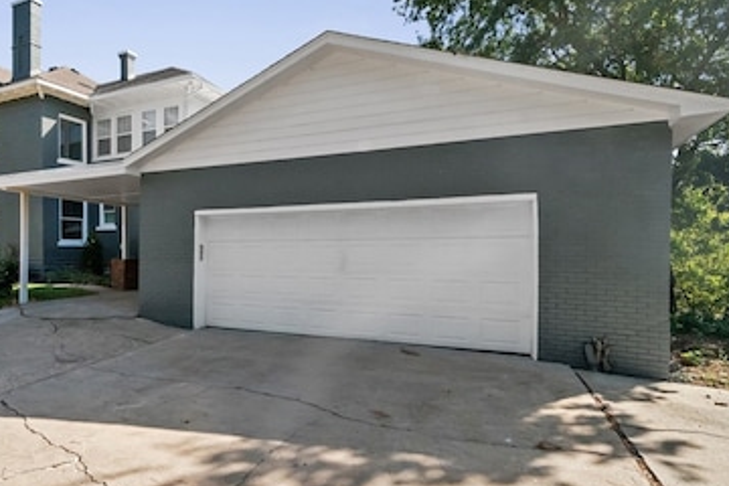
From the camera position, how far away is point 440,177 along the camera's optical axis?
674cm

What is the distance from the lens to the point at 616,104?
6.09 metres

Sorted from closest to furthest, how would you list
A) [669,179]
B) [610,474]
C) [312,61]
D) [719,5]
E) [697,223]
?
[610,474]
[669,179]
[312,61]
[719,5]
[697,223]

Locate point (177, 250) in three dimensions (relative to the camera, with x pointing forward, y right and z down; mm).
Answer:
(8002, -3222, 114)

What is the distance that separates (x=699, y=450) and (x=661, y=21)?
910cm

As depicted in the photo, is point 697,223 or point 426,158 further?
point 697,223

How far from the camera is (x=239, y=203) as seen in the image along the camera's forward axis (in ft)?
25.1

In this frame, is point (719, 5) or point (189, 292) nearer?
point (189, 292)

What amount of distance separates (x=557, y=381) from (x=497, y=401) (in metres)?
1.06

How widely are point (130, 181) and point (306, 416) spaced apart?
24.3ft

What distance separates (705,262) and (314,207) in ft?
35.7

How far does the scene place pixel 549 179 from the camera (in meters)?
6.33

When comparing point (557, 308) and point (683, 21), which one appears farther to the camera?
point (683, 21)

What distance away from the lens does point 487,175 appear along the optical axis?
656cm

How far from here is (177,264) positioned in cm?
798

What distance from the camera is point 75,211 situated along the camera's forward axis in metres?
14.4

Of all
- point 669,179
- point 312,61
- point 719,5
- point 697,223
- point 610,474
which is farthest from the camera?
point 697,223

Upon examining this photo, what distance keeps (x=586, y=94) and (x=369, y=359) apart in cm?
389

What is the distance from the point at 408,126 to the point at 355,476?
4.77m

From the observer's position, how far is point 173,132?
306 inches

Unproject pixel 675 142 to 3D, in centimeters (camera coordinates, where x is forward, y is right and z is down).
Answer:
(686, 366, -124)

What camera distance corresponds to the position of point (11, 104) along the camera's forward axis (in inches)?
548

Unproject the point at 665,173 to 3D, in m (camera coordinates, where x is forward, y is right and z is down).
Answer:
(5.99, 3.10, -0.76)
